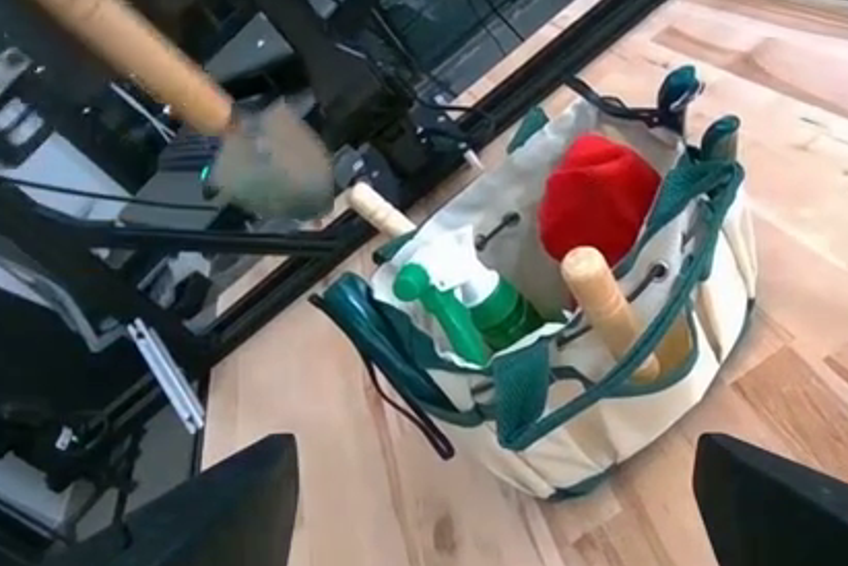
### Distance the end effector must still advance to draw even with the pale wooden handle at (91, 25)?
A: 343 mm
B: 162 mm
B

### How far to the left or right of where the gripper is pointing is the bag at (545, 414)?
A: right by 33 mm
B: left by 33 mm
A

### The bag at (545, 414) is how far from the camera?
A: 302 mm
B: 956 mm
C: 537 mm
D: 169 mm
A

### how much to move the arm left or right and up or down so it lines up with the red knit at (601, 189)
A: left by 58 mm and up by 15 mm
B: right by 58 mm and up by 15 mm
B

### If I want the fingers aimed exactly at the pale wooden handle at (91, 25), how do I shift them without going forward?
A: left by 137 mm and up by 79 mm
B: right by 137 mm and up by 79 mm
C: left by 137 mm and down by 79 mm
D: right by 137 mm and down by 79 mm
A

### Along the approach direction, how far is the red knit at (601, 189) past the fingertips?
A: 116 mm
B: 210 mm
B

